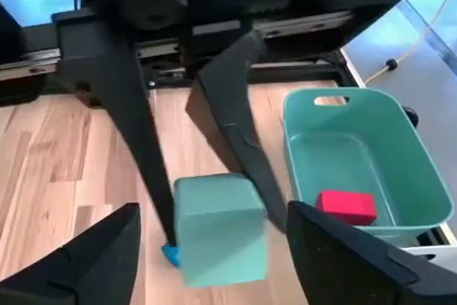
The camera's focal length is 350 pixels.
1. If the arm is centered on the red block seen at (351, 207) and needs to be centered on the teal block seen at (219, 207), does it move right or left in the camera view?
left
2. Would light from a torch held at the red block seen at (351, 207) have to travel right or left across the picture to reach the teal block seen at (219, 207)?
left
